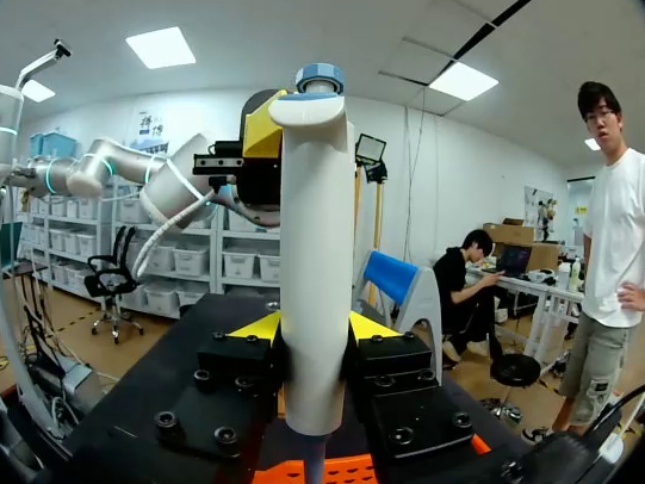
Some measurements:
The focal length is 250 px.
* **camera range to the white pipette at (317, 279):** 8.2 centimetres
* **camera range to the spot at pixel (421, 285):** 35.2 centimetres
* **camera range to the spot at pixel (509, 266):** 174.5 centimetres
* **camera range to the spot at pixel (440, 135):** 287.7 centimetres
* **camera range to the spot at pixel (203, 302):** 87.3 centimetres
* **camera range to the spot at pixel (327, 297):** 8.3 centimetres
